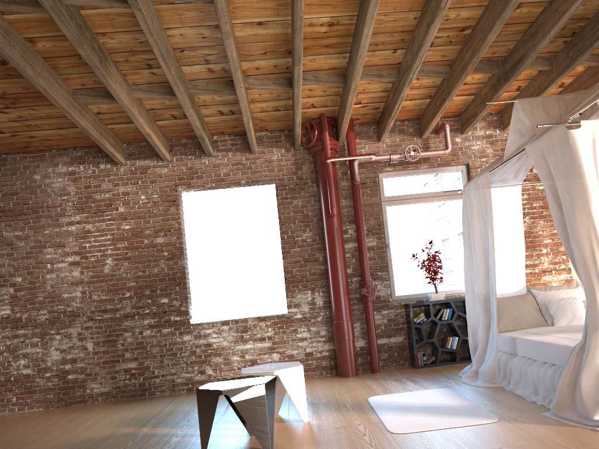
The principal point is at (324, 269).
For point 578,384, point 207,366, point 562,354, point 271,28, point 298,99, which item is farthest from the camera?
point 207,366

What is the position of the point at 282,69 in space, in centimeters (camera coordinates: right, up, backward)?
(-45, 208, -537)

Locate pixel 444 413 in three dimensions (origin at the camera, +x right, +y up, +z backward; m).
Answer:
(0.98, -1.18, -4.22)

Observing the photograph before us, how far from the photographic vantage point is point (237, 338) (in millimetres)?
6841

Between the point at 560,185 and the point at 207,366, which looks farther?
the point at 207,366

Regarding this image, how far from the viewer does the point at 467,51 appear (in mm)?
5168

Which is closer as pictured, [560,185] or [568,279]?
[560,185]

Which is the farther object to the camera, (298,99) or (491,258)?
(298,99)

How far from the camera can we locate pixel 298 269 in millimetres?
6944

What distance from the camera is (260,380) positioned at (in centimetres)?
389

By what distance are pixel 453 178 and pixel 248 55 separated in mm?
3466

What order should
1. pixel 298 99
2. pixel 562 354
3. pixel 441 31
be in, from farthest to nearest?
pixel 298 99 → pixel 441 31 → pixel 562 354

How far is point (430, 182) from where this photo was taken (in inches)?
284

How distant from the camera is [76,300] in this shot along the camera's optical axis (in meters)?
6.74

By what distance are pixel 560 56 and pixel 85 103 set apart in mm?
5211

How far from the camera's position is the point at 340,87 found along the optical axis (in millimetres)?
5947

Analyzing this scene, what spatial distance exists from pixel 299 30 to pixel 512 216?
10.3 ft

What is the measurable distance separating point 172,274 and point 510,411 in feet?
15.0

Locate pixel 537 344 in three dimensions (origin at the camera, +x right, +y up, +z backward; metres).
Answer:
(1.85, -0.65, -4.48)

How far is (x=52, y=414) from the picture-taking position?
6208mm

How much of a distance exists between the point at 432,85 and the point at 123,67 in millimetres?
3446

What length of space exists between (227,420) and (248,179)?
3.39 m

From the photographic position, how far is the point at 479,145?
7.20 m
